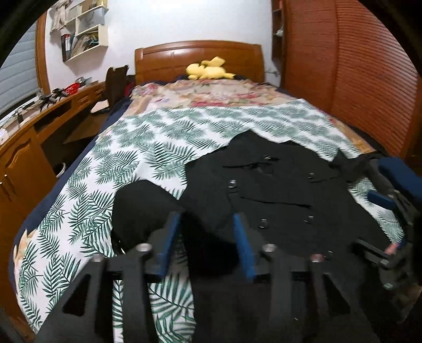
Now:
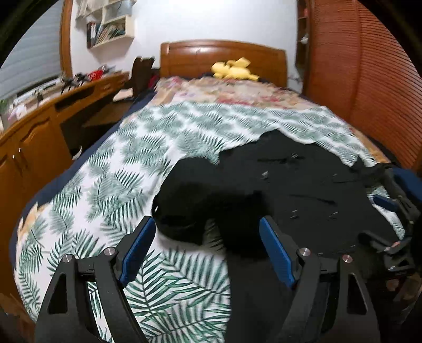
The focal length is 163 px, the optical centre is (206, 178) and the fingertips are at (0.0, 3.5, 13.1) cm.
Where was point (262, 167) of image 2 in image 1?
[231, 174]
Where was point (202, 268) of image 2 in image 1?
[169, 284]
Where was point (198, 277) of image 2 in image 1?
[166, 293]
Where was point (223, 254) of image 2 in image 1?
[187, 271]
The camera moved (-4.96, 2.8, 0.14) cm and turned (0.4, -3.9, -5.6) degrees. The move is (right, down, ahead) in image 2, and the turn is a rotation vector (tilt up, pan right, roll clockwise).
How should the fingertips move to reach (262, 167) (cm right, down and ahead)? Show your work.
Match in image 1: (231, 174)
Lens distortion: too large to triangulate
Depth ≈ 35.4 cm
Right of the camera ≈ 12.7 cm
Down from the camera ≈ -2.5 cm
Offset = (right, down, depth) − fingertips = (12.7, -2.5, 35.4) − (0.0, 3.5, 13.1) = (12.7, -6.0, 22.3) cm
Between the fingers? no
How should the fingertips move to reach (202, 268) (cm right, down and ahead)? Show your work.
Match in image 1: (169, 284)
Lens distortion: too large to triangulate
Depth ≈ 19.6 cm
Right of the camera ≈ -0.6 cm
Down from the camera ≈ 12.2 cm
Offset = (right, down, depth) − fingertips = (-0.6, 12.2, 19.6) − (0.0, 3.5, 13.1) = (-0.6, 8.7, 6.5) cm
Between the fingers? no
